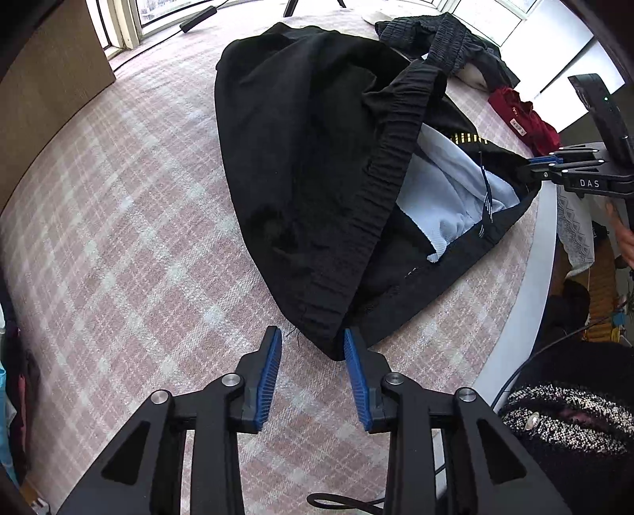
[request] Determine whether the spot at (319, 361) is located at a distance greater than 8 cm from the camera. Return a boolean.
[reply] true
